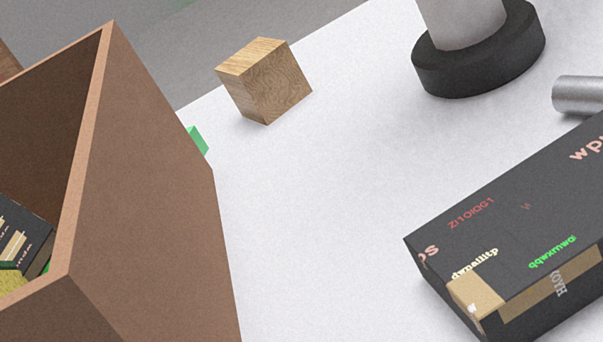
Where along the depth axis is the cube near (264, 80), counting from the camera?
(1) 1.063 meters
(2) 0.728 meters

2

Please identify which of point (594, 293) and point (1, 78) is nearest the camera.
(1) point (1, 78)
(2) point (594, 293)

2

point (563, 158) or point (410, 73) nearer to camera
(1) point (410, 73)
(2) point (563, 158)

2

